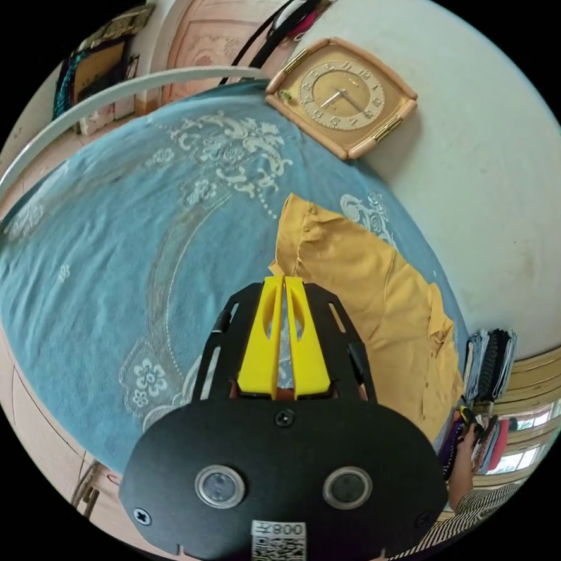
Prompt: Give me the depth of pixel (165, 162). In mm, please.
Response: It's about 238 mm away.

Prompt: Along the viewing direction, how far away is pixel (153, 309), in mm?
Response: It's about 182 mm away.

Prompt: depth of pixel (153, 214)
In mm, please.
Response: Approximately 210 mm.

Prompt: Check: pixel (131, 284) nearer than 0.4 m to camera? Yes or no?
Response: yes

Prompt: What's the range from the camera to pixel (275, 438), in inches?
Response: Roughly 1.6 in.

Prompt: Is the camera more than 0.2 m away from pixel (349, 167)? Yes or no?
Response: yes

